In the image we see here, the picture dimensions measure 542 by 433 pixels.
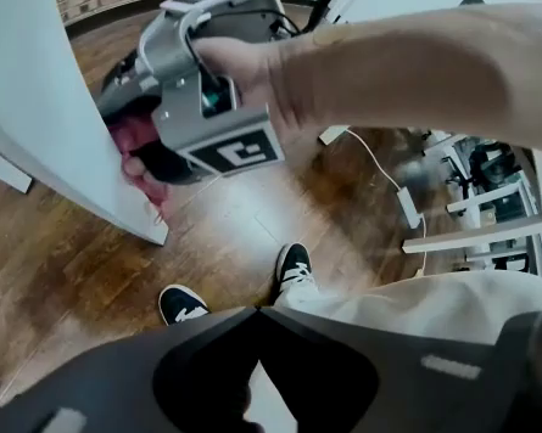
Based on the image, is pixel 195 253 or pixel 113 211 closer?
pixel 113 211

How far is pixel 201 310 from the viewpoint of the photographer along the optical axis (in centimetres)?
40.9

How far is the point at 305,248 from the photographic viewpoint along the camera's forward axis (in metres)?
0.608

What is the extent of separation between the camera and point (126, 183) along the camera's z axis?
16.5 centimetres

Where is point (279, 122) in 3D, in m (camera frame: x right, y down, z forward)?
(0.006, -0.061, 0.111)

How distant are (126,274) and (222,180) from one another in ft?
1.301

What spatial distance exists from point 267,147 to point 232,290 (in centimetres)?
49.3

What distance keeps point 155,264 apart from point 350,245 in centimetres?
70.5

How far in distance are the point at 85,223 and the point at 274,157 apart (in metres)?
0.579

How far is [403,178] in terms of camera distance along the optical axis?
107.2 cm

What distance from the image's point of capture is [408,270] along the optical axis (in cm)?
88.9

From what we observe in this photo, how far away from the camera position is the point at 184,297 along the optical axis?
16.22 inches

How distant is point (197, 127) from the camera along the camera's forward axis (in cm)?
7.8

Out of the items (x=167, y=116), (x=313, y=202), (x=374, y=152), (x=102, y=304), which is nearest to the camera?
(x=167, y=116)

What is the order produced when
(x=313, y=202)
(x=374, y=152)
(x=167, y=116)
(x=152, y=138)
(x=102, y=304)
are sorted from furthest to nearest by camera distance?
(x=374, y=152)
(x=313, y=202)
(x=102, y=304)
(x=152, y=138)
(x=167, y=116)

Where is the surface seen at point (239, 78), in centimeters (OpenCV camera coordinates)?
(-1.7, -8.3, 9.3)

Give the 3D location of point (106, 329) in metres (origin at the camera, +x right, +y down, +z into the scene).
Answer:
(-0.434, 0.307, 0.338)

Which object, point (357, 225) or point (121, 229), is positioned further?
point (357, 225)

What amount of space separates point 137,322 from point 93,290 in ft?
0.496

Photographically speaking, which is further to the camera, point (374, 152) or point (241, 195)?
point (374, 152)

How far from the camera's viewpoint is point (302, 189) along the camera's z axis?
27.24 inches

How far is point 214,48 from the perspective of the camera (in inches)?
3.30
